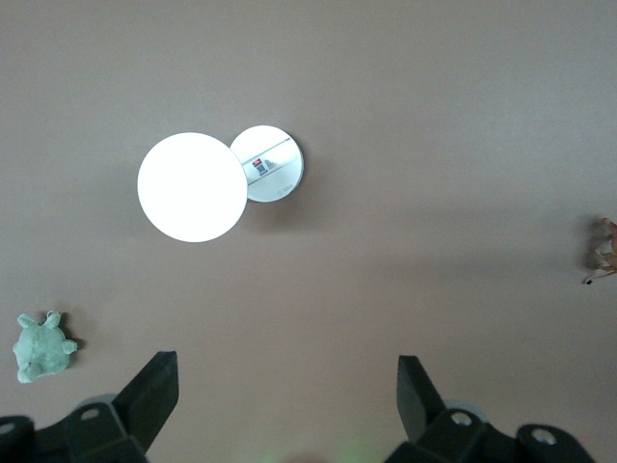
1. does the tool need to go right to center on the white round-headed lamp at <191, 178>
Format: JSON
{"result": false}
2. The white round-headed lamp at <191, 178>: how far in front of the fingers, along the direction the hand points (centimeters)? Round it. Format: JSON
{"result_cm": 24}
